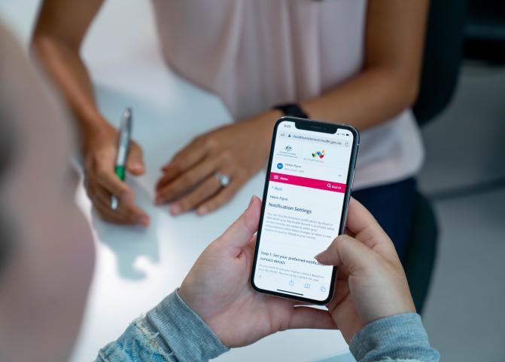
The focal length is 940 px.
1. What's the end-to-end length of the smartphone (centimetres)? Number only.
15.2
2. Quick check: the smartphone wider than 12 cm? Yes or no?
no
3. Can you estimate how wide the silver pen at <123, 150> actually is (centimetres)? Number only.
1.1
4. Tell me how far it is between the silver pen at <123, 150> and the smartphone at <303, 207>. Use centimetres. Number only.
25.5
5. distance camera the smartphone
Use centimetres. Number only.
80.4
